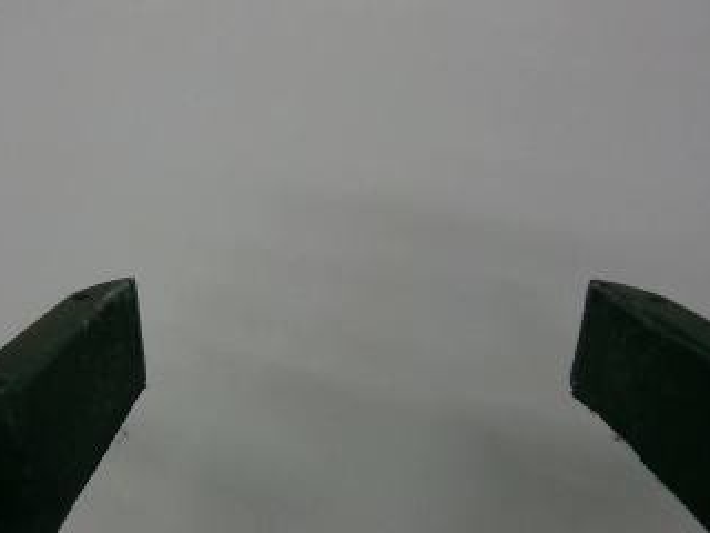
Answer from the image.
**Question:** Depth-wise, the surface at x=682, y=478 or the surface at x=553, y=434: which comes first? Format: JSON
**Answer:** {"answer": "surface at x=682, y=478"}

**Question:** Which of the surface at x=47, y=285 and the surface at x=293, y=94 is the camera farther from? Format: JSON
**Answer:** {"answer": "surface at x=293, y=94"}

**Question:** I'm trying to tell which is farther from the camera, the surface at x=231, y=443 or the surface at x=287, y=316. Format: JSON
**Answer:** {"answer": "surface at x=287, y=316"}

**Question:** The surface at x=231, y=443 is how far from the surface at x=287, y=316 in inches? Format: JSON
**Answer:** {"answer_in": 1.5}

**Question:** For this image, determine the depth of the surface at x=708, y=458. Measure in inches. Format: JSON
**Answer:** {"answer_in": 2.8}

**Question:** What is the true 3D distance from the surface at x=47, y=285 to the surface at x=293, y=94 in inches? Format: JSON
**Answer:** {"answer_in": 4.8}

